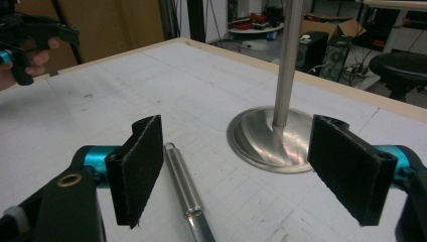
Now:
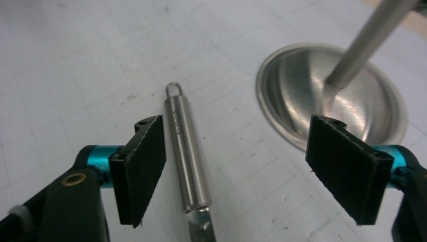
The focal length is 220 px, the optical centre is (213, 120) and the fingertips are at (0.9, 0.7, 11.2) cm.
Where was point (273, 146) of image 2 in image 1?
[245, 171]
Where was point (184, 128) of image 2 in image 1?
[179, 166]
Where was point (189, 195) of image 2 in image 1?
[187, 204]
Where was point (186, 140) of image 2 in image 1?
[181, 173]
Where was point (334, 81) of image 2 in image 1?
[277, 122]
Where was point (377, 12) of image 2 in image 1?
[280, 70]
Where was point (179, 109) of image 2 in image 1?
[174, 156]
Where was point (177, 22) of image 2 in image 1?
[167, 108]
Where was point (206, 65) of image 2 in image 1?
[191, 129]
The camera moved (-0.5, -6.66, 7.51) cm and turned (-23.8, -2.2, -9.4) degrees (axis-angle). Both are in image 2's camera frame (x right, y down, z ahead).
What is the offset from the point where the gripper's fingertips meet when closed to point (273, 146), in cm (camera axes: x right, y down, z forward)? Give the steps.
In image 1: (245, 171)
Lens distortion: small
Without the rotation = (245, 171) rotated by (23.8, 2.2, 9.4) degrees = (252, 84)
Disparity in y = 84 − 146 = -62 px
Pixels from centre = 84 − 120 = -36 px
Depth = (focal length × move down − pixels from centre × move ahead) / disparity = (220 × (-6.66) − (-36) × 7.51) / (-62) = (-1465.2 − (-270.36)) / (-62) = -1194.84 / (-62) = 19.3 cm
Right of the camera = (x − centre x) × depth / focal length = (273 − 213) × 19.3 / 220 = 5.3 cm
Down from the camera = (y − centre y) × depth / focal length = (146 − 120) × 19.3 / 220 = 2.3 cm
Offset = (right, down, depth) − fingertips = (5.3, 2.3, 19.3) − (0.9, 0.7, 11.2) = (4.4, 1.6, 8.1) cm
Between the fingers? no
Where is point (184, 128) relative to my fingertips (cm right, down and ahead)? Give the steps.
In image 1: (179, 166)
Lens distortion: small
Without the rotation = (179, 166) rotated by (23.8, 2.2, 9.4) degrees = (188, 68)
Disparity in y = 68 − 128 = -60 px
Pixels from centre = 68 − 120 = -52 px
Depth = (focal length × move down − pixels from centre × move ahead) / disparity = (220 × (-6.66) − (-52) × 7.51) / (-60) = (-1465.2 − (-390.52)) / (-60) = -1074.68 / (-60) = 17.9 cm
Right of the camera = (x − centre x) × depth / focal length = (184 − 213) × 17.9 / 220 = -2.4 cm
Down from the camera = (y − centre y) × depth / focal length = (128 − 120) × 17.9 / 220 = 0.7 cm
Offset = (right, down, depth) − fingertips = (-2.4, 0.7, 17.9) − (0.9, 0.7, 11.2) = (-3.3, 0.0, 6.7) cm
Between the fingers? no
